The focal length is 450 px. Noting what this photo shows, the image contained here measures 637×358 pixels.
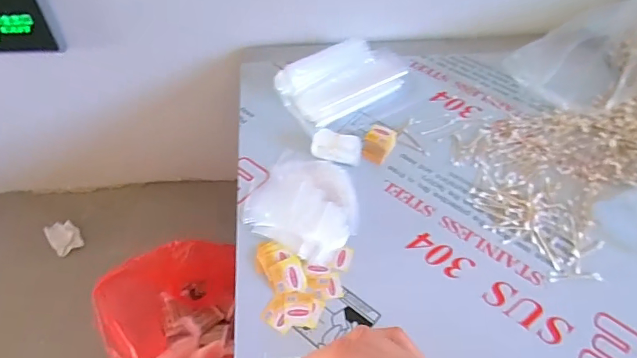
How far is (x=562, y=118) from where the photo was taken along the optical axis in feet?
2.812

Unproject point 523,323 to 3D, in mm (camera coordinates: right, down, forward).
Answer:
(278, 196, 616)

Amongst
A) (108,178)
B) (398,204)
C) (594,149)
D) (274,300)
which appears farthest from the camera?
(108,178)

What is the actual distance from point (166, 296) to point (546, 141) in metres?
0.871

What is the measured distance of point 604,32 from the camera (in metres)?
0.917

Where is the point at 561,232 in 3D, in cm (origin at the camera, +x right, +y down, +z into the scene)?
(37.8, 8.4, 70.6)

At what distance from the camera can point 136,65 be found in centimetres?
151.1

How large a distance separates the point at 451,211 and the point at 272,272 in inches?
11.92

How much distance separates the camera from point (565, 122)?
0.850m

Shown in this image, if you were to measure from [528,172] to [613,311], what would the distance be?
0.963 feet

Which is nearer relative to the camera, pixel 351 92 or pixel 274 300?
pixel 274 300

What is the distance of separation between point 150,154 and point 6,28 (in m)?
0.587

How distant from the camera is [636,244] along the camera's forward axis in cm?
73.9

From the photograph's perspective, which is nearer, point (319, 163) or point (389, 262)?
point (389, 262)

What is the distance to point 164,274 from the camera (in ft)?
3.300

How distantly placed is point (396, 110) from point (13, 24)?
0.800 meters

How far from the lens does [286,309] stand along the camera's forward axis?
24.54 inches

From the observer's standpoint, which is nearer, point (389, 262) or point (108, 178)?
point (389, 262)

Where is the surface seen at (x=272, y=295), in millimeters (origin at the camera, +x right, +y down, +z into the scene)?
(-65, 163, 634)

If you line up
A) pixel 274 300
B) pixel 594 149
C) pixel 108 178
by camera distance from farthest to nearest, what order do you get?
pixel 108 178 → pixel 594 149 → pixel 274 300

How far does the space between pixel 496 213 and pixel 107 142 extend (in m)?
1.242

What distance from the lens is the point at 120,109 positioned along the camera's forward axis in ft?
4.935

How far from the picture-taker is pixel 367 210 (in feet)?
2.368
